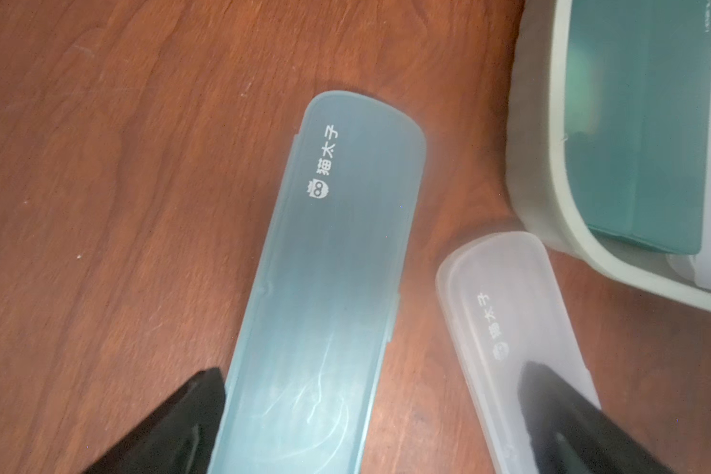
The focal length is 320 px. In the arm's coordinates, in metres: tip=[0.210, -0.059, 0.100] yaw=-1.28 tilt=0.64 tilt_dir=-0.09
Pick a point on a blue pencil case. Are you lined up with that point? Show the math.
Blue pencil case: at (335, 273)
Spot straight below the gripper: (335, 314)
Offset right in the image ≈ -0.001 m
Offset up in the image ≈ 0.021 m
Image right, in the arm's axes = (cos(yaw), sin(yaw)) = (cos(-1.28), sin(-1.28)) = (0.287, -0.958)
Image up, in the arm's axes = (-sin(yaw), cos(yaw)) = (0.958, 0.287)
Move = offset right * image right + offset up * image up = -0.001 * (0.287, -0.958) + 0.021 * (0.958, 0.287) = (0.020, 0.007) m
Goal = tip + move = (0.210, -0.059) + (0.020, 0.007) = (0.230, -0.052) m
Distance to move = sqrt(0.020^2 + 0.007^2) = 0.021 m
Lined up (within 0.02 m)? 0.021 >= 0.02, so no
